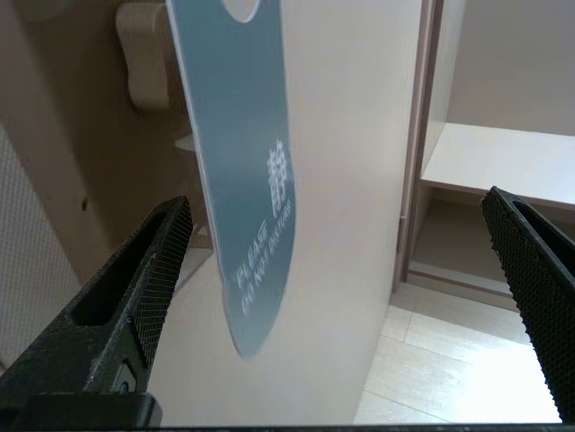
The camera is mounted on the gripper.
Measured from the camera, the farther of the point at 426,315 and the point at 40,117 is the point at 426,315.
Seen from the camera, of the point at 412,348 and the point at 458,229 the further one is the point at 458,229.
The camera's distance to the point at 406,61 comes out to 770 millimetres.
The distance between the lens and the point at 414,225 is 1181 millimetres.
